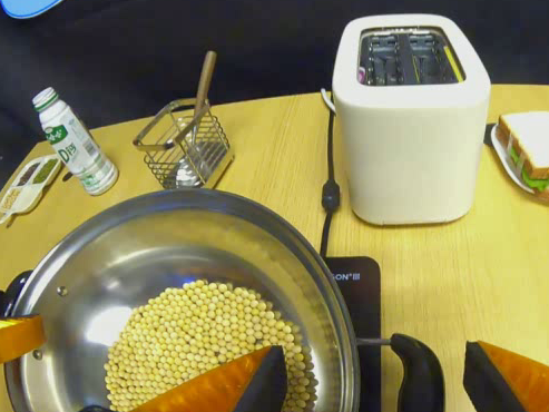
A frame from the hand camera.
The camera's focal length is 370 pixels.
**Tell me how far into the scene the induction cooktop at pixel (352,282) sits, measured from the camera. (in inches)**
About 10.4 inches from the camera.

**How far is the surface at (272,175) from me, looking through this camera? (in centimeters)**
Looks like 45.9 centimeters.

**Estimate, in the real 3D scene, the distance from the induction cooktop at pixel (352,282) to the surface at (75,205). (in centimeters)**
I'd say 51.7 centimeters.

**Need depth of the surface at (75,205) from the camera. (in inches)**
22.1 inches or so.

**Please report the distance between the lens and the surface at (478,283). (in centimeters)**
That's 26.7 centimeters.

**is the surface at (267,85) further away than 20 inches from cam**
Yes

